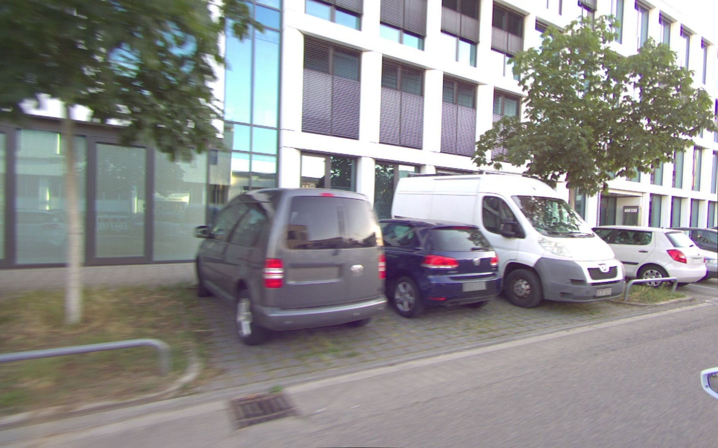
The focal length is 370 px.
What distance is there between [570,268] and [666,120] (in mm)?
3623

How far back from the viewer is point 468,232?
5794 mm

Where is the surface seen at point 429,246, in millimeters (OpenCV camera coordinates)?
(1008, 286, 5483)

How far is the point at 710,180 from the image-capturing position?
2712 centimetres

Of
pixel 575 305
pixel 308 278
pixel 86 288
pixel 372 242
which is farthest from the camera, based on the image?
pixel 575 305

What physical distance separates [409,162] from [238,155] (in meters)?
6.09

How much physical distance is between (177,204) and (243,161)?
2.13m

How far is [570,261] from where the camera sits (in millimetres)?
6111

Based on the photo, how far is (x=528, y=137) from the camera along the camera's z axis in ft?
27.0

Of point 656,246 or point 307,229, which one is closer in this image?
point 307,229

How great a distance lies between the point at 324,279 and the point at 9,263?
8.63m

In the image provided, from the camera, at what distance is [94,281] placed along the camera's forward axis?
7001 mm

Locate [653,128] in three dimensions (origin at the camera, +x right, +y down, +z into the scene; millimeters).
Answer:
(6538, -2123, 8261)

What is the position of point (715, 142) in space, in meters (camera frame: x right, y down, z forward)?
(25.14, -5.74, 26.20)

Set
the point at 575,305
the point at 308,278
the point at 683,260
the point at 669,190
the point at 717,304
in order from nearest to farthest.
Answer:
the point at 308,278 → the point at 575,305 → the point at 717,304 → the point at 683,260 → the point at 669,190

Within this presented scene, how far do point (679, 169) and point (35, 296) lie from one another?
3229 centimetres

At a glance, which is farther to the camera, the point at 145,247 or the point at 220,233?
the point at 145,247

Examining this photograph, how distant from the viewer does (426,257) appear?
536 cm

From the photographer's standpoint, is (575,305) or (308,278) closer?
(308,278)

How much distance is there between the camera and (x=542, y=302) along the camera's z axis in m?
6.78

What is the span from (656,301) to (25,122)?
972 cm

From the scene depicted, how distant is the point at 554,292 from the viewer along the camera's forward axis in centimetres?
625

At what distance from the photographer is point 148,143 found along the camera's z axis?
4.14 meters
